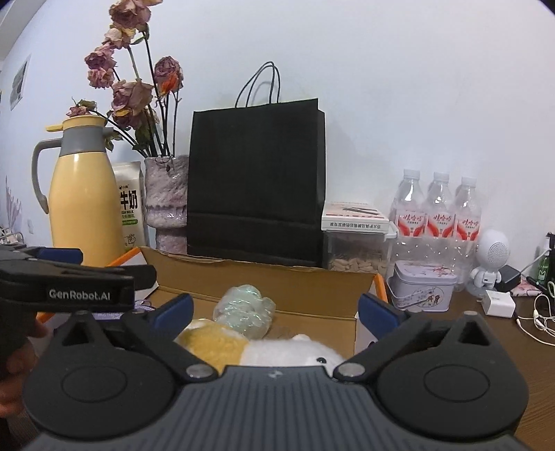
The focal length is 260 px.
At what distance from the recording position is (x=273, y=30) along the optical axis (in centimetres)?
43.1

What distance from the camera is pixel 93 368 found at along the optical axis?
0.150ft

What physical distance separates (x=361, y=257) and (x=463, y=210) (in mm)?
234

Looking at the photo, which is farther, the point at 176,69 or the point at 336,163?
the point at 336,163

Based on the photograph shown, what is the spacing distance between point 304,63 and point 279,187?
0.278m

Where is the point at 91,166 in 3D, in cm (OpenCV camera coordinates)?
(-29.2, -10.4, 32.0)

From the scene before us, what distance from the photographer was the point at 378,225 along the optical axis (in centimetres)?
34.4

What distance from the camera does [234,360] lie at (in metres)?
0.136

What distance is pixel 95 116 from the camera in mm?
312

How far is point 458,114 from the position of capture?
1.214 feet

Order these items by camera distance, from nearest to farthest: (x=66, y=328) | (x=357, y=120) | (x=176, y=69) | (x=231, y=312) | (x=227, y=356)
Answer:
(x=66, y=328)
(x=227, y=356)
(x=231, y=312)
(x=176, y=69)
(x=357, y=120)

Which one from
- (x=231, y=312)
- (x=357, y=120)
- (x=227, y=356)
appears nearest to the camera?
(x=227, y=356)

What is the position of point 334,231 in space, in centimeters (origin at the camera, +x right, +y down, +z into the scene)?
(8.0, -0.2, 35.9)

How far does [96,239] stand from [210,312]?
222mm

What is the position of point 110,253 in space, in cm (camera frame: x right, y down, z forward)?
(-27.4, 3.3, 36.2)

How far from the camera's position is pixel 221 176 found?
0.435 m

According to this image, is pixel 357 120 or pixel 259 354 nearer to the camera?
pixel 259 354

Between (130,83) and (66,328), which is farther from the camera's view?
(130,83)

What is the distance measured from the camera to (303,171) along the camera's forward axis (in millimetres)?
380

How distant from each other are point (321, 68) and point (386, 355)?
51.7cm

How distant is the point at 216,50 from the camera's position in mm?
473

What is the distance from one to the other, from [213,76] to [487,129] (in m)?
0.593

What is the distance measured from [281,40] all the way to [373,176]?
1.129 feet
